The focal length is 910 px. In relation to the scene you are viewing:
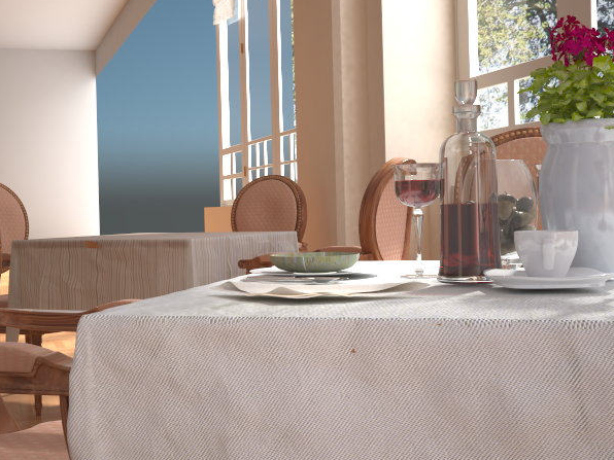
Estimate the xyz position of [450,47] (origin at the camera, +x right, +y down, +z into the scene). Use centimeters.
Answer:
(64, -81, 408)

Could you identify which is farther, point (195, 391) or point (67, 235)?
point (67, 235)

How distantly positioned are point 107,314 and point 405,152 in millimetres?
3298

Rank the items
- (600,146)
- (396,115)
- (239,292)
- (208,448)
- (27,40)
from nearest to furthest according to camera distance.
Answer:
1. (208,448)
2. (239,292)
3. (600,146)
4. (396,115)
5. (27,40)

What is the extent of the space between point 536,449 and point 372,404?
13cm

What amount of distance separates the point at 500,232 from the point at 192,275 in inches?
76.6

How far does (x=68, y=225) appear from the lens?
696 inches

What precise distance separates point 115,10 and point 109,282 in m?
12.1

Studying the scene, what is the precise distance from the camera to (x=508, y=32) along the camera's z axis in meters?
3.70

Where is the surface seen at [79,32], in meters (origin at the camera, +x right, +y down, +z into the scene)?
(-4.03, -3.51, 15.97)

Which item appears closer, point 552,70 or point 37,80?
point 552,70

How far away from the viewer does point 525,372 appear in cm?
70

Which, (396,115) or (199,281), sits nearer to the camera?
(199,281)

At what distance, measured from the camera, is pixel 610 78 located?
3.22 feet

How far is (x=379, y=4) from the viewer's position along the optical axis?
3.99 m

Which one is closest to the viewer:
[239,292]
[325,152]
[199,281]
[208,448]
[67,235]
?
[208,448]

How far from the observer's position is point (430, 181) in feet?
3.51

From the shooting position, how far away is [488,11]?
3829mm

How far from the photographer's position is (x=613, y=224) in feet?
3.27

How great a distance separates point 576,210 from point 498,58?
290cm

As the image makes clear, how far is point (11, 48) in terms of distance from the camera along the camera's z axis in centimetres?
1729

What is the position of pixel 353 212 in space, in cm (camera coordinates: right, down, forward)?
(21, -8, 413)

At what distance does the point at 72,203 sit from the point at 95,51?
3.02 m
